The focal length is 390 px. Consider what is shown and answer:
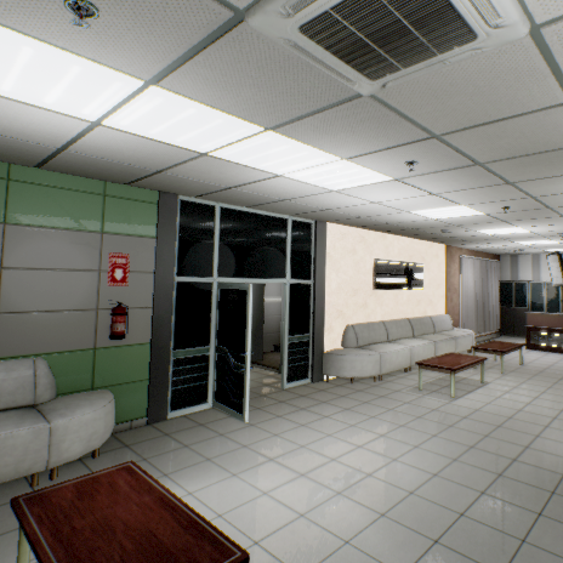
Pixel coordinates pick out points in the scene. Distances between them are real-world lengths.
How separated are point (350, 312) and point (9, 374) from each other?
6.10 metres

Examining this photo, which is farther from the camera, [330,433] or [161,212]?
[161,212]

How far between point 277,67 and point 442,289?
11.0 m

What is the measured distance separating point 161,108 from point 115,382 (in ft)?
12.8

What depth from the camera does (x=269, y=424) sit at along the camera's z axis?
5733mm

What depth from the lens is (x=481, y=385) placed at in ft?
25.2

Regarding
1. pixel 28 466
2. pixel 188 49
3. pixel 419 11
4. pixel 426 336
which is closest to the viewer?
pixel 419 11

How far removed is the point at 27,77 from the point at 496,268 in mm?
15930

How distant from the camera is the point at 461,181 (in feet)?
14.6

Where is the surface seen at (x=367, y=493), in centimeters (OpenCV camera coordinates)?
(86, 203, 386)

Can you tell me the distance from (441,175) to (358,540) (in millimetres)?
3649

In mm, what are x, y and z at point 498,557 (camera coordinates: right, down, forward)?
(1641, 2057, 2920)

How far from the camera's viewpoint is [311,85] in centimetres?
240

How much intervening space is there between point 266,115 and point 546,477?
461 cm

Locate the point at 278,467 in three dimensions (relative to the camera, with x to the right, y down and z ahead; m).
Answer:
(0.00, 2.01, 4.43)

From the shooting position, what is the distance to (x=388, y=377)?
830 cm

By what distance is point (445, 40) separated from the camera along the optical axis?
175 cm

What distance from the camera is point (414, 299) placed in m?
10.7

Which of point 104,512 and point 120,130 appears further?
point 120,130

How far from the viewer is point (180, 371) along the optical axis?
20.2 ft

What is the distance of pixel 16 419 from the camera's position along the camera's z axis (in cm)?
424

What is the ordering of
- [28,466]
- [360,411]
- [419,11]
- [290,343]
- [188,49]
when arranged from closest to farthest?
[419,11]
[188,49]
[28,466]
[360,411]
[290,343]

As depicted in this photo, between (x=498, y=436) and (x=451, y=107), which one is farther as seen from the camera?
(x=498, y=436)
